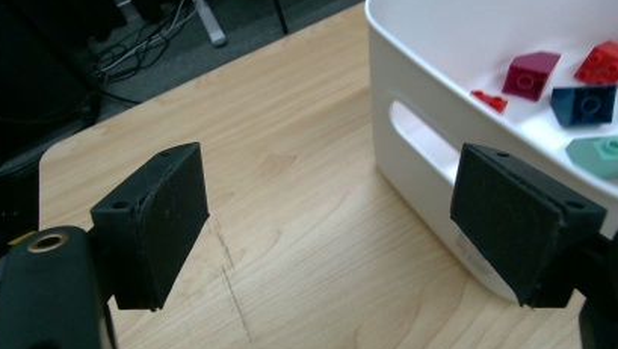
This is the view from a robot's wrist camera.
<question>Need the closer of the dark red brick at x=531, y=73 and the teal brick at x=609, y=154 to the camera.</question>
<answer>The teal brick.</answer>
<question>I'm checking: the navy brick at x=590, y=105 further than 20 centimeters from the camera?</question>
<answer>Yes.</answer>
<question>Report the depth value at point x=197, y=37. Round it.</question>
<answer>About 174 centimeters.</answer>
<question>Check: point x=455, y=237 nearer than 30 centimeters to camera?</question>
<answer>Yes.</answer>
